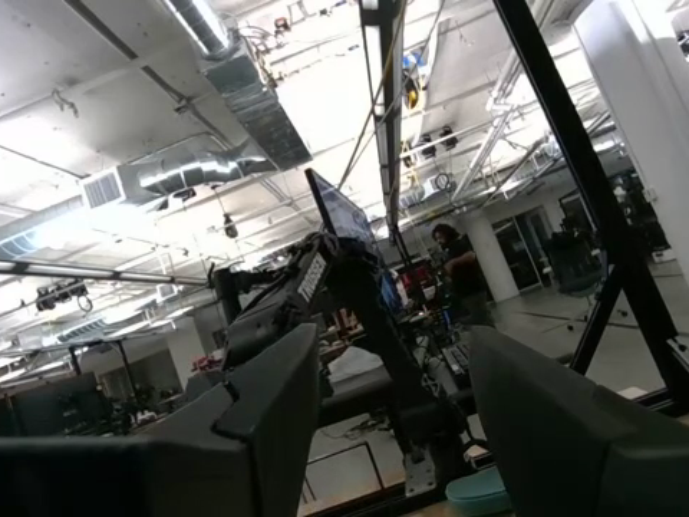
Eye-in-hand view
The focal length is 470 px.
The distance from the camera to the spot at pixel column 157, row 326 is 522.3 centimetres.
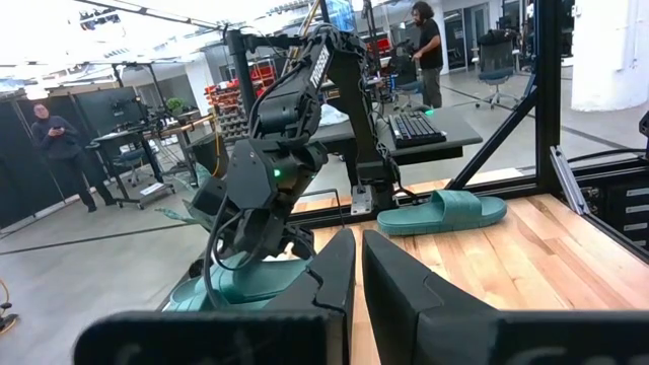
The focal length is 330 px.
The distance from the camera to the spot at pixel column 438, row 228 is 71.3 centimetres.
